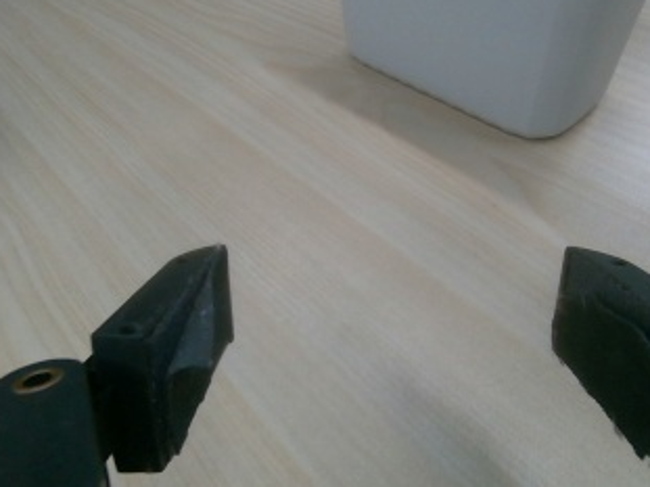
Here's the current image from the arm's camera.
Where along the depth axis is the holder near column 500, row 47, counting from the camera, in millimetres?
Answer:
roughly 188 mm
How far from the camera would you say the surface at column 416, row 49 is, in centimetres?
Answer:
roughly 22.5 cm
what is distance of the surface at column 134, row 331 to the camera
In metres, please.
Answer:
roughly 0.068 m
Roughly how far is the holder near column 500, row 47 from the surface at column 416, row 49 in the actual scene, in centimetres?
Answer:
roughly 4.9 cm
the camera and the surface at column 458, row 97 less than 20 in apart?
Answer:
yes
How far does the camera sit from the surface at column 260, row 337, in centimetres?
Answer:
roughly 16.9 cm
